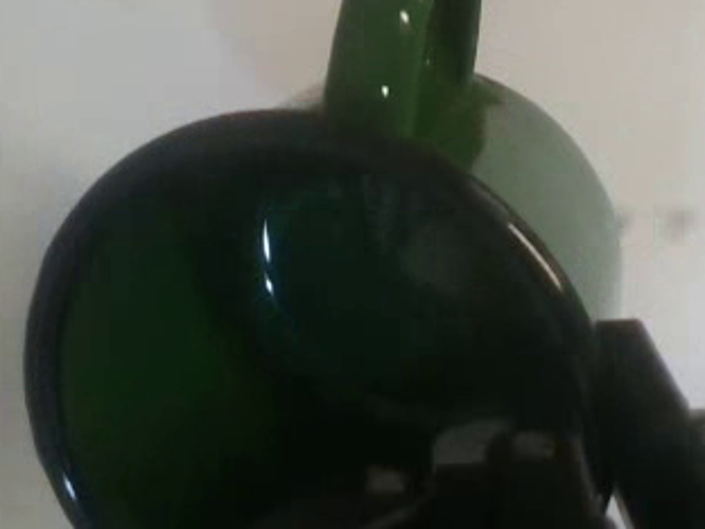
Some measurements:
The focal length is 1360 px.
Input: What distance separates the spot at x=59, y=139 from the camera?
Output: Roughly 42 centimeters.
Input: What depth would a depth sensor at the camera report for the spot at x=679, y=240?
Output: 43 centimeters.
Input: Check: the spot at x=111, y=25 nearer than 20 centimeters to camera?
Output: no
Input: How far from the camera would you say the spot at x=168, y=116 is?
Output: 42 centimeters, roughly.
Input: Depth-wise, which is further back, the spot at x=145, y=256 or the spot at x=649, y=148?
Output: The spot at x=649, y=148.
